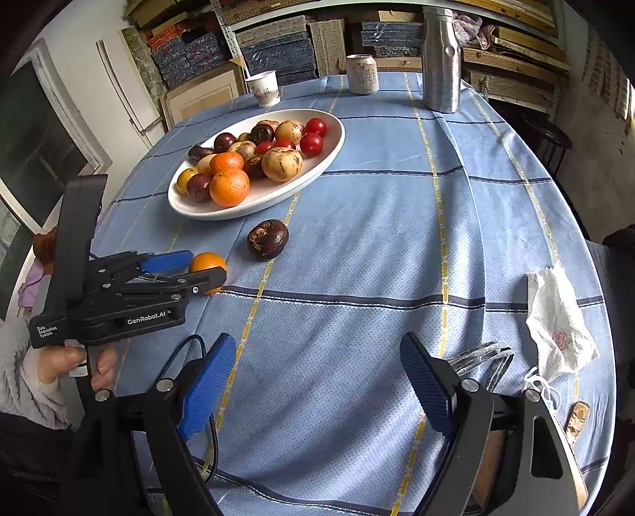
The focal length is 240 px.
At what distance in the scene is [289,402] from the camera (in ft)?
0.522

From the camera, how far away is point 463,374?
0.442 ft

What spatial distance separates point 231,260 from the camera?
0.240 meters

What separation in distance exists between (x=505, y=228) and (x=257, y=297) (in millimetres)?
253

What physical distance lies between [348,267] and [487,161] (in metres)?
0.248

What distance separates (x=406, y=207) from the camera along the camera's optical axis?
23.0 cm

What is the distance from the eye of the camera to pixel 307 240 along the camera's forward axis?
0.769ft

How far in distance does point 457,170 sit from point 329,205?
156 millimetres

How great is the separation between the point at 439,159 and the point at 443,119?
0.435 feet

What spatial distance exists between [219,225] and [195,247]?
0.039 m

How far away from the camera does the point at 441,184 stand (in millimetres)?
236

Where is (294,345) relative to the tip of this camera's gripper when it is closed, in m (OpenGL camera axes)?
(-0.020, -0.021, -0.053)

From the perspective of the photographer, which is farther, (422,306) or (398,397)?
(422,306)

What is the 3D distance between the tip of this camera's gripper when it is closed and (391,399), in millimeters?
69

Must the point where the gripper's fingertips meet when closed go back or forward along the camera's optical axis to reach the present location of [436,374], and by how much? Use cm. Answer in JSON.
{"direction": "back", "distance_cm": 5.1}

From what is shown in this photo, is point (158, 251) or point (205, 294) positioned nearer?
point (205, 294)

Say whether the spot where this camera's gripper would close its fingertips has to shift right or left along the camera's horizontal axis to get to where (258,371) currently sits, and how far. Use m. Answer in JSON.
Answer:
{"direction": "left", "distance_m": 0.049}

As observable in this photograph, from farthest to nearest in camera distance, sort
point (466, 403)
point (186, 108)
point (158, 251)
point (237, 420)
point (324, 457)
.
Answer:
point (186, 108) > point (158, 251) > point (237, 420) > point (324, 457) > point (466, 403)

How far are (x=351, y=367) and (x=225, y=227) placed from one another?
20.8 centimetres

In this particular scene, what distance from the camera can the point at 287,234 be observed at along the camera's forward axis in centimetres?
22.8

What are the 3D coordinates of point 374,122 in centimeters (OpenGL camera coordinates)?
(8.9, 24.0, -33.6)

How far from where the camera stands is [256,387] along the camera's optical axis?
0.557 ft

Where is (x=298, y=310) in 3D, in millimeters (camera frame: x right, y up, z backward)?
(-17, -32, -198)

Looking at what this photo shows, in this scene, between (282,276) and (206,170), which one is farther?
(206,170)

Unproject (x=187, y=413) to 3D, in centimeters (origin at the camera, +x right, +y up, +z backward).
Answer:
(-4.4, -4.7, -6.2)

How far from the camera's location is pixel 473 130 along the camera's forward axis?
28.7 centimetres

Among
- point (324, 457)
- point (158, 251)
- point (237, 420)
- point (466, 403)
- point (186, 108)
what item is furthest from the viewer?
point (186, 108)
